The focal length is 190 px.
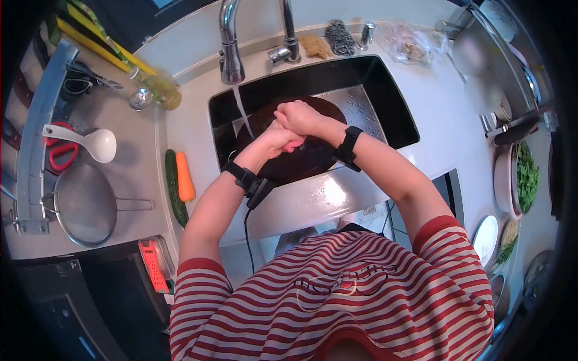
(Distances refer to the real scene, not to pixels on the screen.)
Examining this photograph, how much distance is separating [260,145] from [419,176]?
29.0 centimetres

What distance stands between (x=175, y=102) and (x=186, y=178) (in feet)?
0.90

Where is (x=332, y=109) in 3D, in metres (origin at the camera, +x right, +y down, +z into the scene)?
(0.172, -0.217, 0.590)

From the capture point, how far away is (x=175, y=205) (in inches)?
18.66

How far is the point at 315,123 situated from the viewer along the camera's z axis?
0.34m

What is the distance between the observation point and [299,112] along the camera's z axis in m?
0.34

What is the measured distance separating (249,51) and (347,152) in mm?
483

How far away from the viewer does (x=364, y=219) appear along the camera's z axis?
1.28 m

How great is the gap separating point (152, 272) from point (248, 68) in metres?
0.72

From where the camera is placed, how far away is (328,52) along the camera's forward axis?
513 millimetres

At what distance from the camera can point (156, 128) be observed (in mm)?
507

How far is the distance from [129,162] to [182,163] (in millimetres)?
170

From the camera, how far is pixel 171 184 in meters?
0.48

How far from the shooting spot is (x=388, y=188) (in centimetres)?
27.2

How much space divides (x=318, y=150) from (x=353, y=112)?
14.29 inches

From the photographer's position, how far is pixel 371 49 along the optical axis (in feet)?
1.68

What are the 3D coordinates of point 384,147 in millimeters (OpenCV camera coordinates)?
(178, -45, 285)

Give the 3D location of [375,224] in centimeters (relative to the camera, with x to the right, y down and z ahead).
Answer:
(75.1, 40.9, 130.1)
